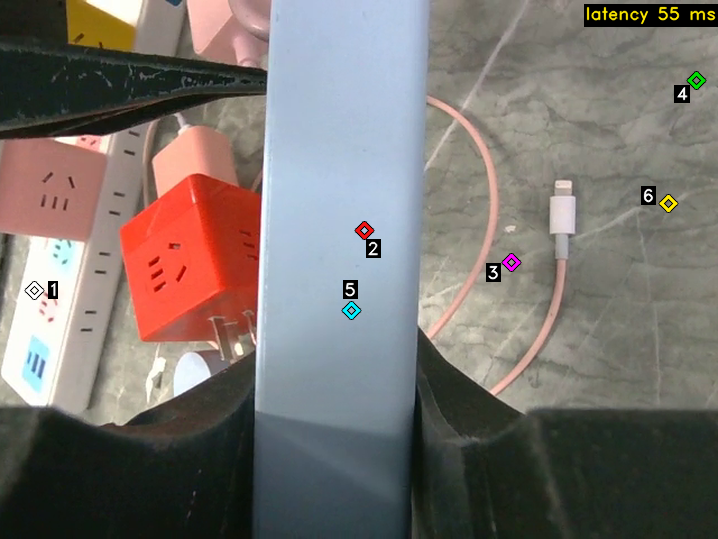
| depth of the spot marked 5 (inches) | 3 |
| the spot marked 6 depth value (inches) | 6 |
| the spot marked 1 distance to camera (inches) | 14 |
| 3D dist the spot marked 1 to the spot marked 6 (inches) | 16 |
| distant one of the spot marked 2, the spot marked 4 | spot marked 4 |
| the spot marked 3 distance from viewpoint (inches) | 8 |
